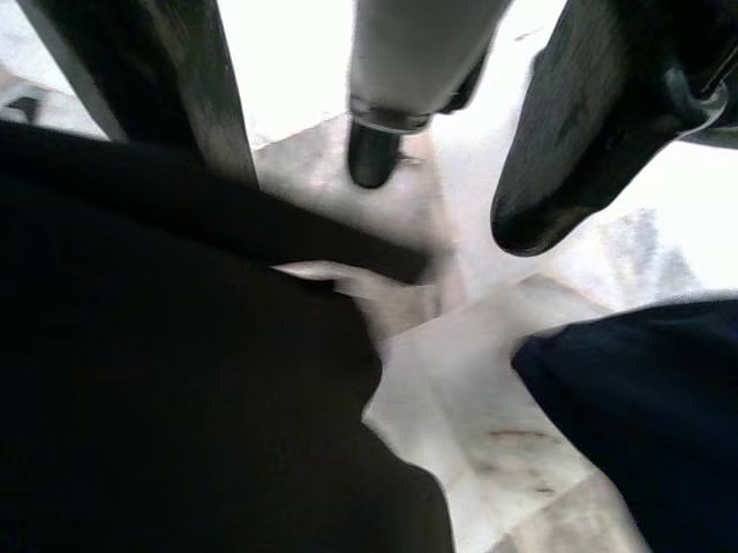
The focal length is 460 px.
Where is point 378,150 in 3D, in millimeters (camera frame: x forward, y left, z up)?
(568, -11, 165)

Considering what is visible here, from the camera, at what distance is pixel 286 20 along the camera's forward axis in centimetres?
59.6

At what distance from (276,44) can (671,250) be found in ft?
2.060

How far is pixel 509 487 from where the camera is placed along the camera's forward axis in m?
0.659

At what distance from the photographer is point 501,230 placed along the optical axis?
4.04 inches

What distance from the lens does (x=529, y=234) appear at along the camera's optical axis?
0.306 ft

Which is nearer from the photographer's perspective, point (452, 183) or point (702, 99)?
point (702, 99)

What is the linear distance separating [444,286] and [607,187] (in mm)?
565

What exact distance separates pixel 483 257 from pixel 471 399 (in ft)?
0.654

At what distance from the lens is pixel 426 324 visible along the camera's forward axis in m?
0.632

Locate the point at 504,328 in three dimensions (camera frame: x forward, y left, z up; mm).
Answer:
(643, -188, -63)

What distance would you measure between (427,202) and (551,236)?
0.544 m

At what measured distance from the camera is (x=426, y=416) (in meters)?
0.640

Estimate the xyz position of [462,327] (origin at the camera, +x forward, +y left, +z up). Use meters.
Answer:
(0.637, -0.129, -0.061)

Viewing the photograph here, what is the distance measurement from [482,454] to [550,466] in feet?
0.345

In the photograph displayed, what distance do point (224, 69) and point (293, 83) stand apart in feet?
1.908

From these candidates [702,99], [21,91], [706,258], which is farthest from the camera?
[706,258]

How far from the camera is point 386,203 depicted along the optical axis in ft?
2.031

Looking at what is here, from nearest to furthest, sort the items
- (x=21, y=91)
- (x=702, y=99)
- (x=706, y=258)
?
(x=702, y=99)
(x=21, y=91)
(x=706, y=258)

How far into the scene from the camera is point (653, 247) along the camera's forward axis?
66.4 centimetres

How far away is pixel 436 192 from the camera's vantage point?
24.57 inches

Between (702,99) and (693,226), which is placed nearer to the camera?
(702,99)
